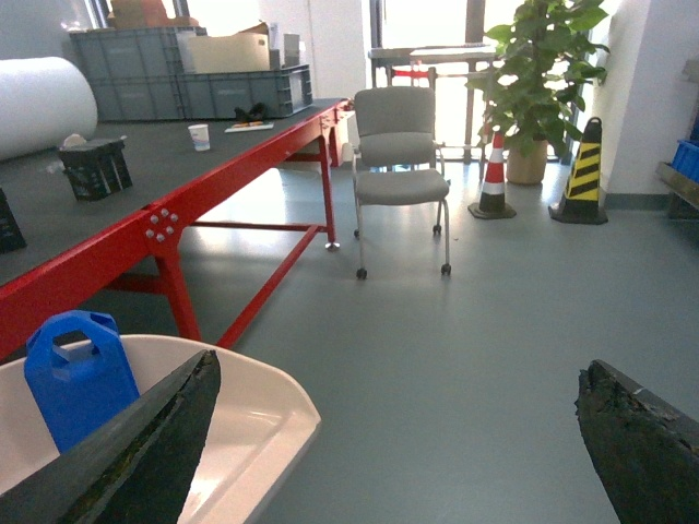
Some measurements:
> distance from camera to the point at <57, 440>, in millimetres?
229 millimetres
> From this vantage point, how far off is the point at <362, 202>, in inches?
88.8 inches
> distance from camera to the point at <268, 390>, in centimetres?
28.0 centimetres
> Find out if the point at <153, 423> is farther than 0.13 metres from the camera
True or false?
false
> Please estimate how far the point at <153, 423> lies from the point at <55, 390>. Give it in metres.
0.193 metres
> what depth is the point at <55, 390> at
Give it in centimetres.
22.2 centimetres
